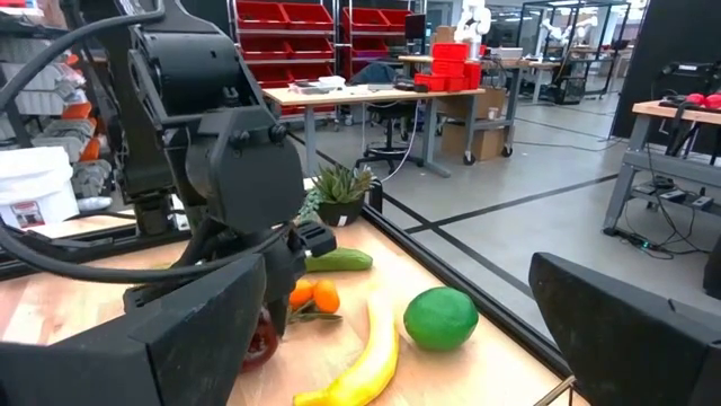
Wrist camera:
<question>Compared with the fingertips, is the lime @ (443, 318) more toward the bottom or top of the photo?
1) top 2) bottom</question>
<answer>2) bottom</answer>
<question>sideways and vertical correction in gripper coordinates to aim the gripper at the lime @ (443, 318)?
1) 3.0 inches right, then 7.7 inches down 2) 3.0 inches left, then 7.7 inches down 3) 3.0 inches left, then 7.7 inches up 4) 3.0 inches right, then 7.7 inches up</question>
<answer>1) 3.0 inches right, then 7.7 inches down</answer>
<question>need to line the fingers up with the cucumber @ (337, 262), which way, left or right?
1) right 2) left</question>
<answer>2) left</answer>
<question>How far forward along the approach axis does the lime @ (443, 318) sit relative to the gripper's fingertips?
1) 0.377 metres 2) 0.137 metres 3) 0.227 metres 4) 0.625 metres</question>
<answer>3) 0.227 metres</answer>
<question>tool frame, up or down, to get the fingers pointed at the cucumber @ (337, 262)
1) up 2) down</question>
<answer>2) down</answer>
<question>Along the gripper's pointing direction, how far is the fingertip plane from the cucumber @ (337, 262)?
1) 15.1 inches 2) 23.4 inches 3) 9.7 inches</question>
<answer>1) 15.1 inches</answer>
